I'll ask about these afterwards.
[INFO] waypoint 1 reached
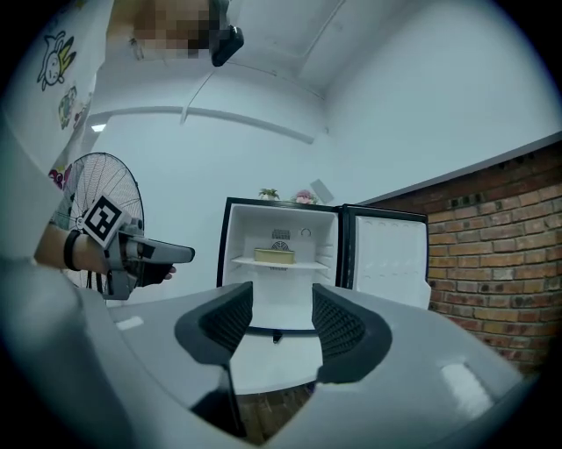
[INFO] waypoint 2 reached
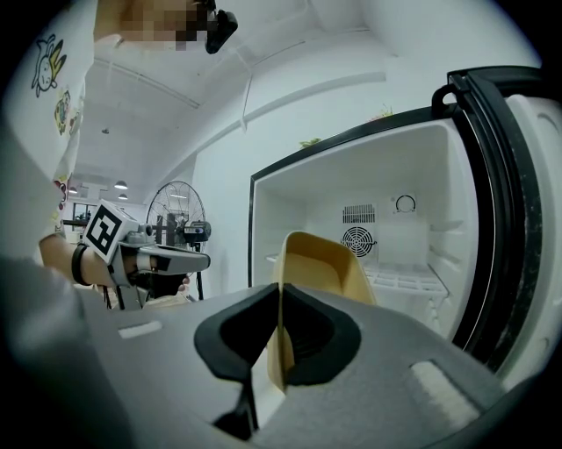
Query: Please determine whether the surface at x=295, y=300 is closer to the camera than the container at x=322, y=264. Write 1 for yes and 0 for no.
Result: 1
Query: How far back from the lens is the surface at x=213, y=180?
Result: 126.7 cm
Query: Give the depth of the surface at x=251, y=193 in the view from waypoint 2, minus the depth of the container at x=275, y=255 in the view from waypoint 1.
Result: -14.4 cm
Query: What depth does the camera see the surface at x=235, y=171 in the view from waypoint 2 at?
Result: 108.5 cm
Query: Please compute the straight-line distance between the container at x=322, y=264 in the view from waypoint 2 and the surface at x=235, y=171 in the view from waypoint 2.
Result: 113.3 cm
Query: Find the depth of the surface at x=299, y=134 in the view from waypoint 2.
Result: 80.1 cm
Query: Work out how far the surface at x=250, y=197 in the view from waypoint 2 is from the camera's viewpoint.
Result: 34.0 cm
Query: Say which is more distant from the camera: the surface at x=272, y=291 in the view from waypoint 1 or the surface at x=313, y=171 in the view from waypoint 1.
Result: the surface at x=313, y=171 in the view from waypoint 1
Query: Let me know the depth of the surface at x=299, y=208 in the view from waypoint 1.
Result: 44.8 cm
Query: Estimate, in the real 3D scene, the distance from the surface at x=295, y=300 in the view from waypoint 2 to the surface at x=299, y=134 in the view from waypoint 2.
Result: 96.9 cm
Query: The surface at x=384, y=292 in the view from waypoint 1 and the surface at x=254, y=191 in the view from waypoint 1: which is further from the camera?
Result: the surface at x=254, y=191 in the view from waypoint 1
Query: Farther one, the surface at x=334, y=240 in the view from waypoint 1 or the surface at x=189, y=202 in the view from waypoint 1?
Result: the surface at x=189, y=202 in the view from waypoint 1
